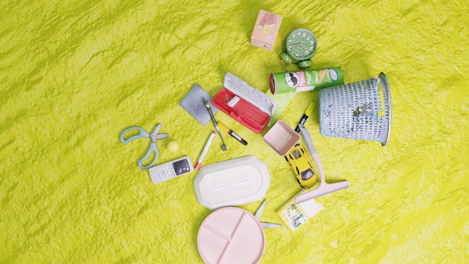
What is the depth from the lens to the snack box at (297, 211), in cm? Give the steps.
Edges: (284, 223), (316, 198)
Real size across the view ≈ 13.9 cm
Apparent size = √((316 − 284)² + (223 − 198)²) = 41 px
Focal length ≈ 340 px
Depth = focal length × real size ÷ apparent size = 340 × 13.9 ÷ 41 = 115.3 cm
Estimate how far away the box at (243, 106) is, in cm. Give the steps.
Edges: (220, 90), (269, 120)
Real size across the view ≈ 18.6 cm
Apparent size = √((269 − 220)² + (120 − 90)²) = 57 px
Depth = focal length × real size ÷ apparent size = 340 × 18.6 ÷ 57 = 110.9 cm
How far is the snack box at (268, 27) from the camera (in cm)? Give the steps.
Edges: (271, 12), (259, 48)
Real size across the view ≈ 12.1 cm
Apparent size = √((271 − 259)² + (48 − 12)²) = 38 px
Depth = focal length × real size ÷ apparent size = 340 × 12.1 ÷ 38 = 108.3 cm
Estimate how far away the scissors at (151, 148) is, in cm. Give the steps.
Edges: (127, 128), (153, 165)
Real size across the view ≈ 15.6 cm
Apparent size = √((153 − 127)² + (165 − 128)²) = 45 px
Depth = focal length × real size ÷ apparent size = 340 × 15.6 ÷ 45 = 117.9 cm
